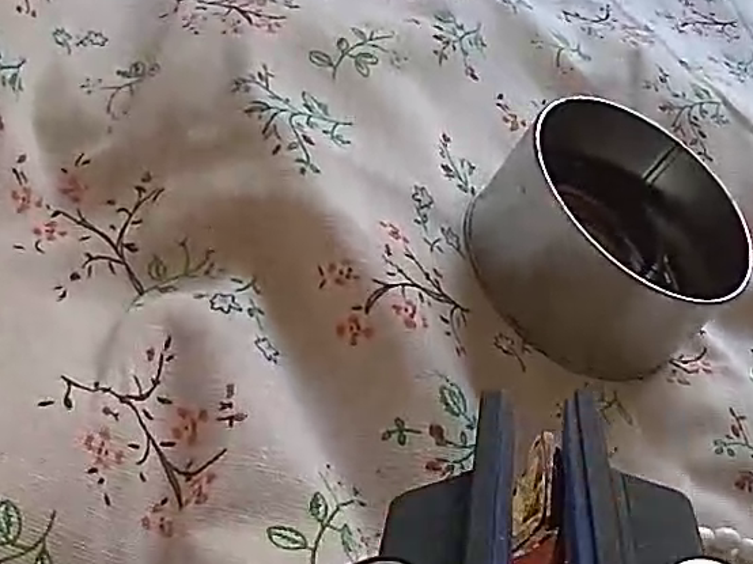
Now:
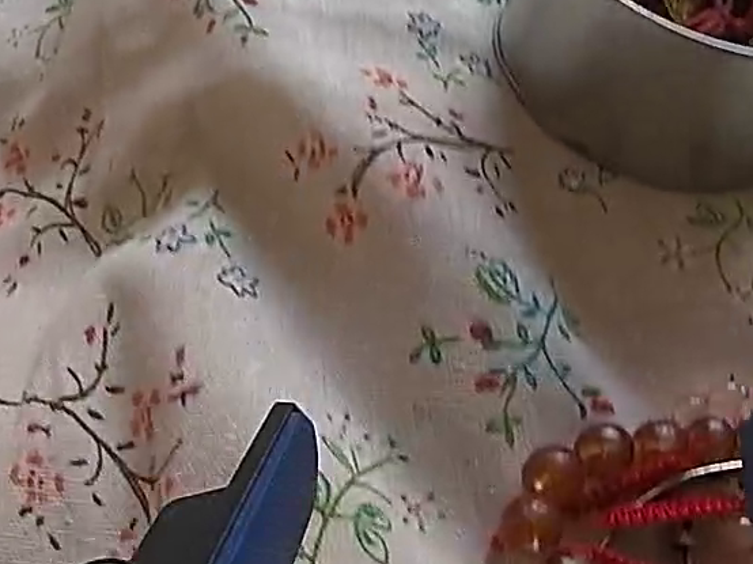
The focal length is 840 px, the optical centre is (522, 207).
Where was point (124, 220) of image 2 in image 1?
[168, 273]
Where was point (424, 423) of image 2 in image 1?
[382, 483]
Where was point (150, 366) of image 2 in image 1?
[201, 391]
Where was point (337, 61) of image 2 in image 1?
[363, 209]
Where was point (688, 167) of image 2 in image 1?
[586, 355]
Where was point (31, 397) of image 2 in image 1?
[104, 388]
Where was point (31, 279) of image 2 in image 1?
[80, 293]
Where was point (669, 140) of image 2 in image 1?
[580, 333]
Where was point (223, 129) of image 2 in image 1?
[271, 233]
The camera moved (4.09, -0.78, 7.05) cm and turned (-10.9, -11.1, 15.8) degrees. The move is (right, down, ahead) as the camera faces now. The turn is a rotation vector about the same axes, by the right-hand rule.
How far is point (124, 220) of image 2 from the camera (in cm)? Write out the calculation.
Match in image 1: (168, 273)
Lens distortion: too large to triangulate
Estimated depth ≈ 19.3 cm
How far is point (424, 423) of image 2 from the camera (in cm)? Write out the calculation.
Match in image 1: (382, 483)
Lens distortion: too large to triangulate
Estimated depth ≈ 16.1 cm
